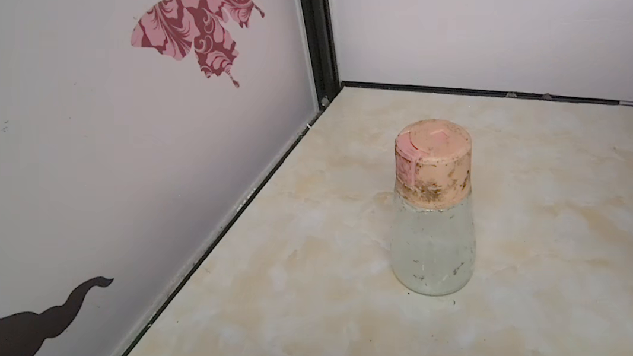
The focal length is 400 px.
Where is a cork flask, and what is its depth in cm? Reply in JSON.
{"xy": [433, 209], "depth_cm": 24.4}
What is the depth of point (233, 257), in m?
0.347
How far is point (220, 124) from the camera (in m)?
0.444
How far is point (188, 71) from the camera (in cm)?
39.2
